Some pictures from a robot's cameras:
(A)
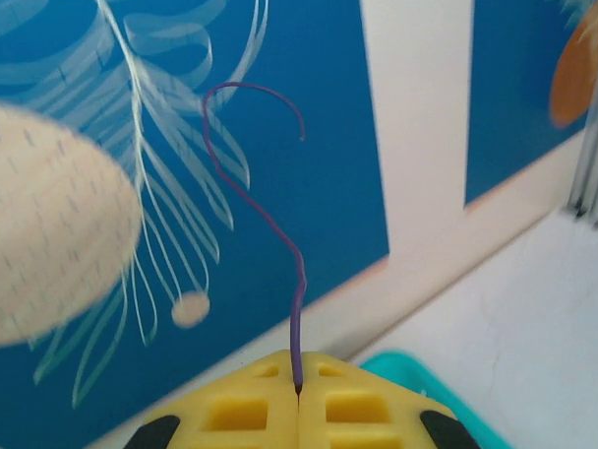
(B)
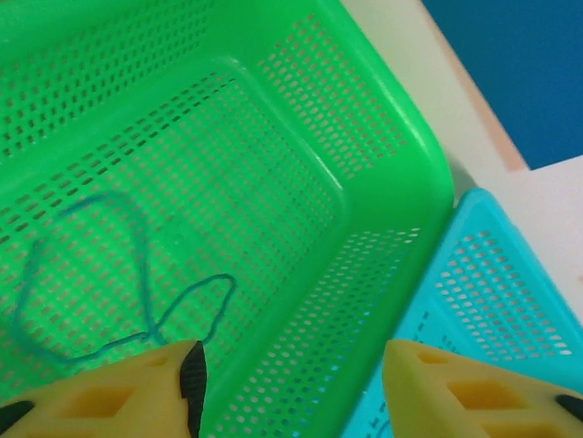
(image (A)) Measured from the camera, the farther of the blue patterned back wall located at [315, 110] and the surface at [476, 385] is the surface at [476, 385].
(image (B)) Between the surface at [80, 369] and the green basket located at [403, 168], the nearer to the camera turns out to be the surface at [80, 369].
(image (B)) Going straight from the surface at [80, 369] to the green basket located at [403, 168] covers 28 centimetres.
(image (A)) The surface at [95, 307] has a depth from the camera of 30 centimetres.
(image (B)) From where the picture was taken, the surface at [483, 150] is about 34 centimetres away.
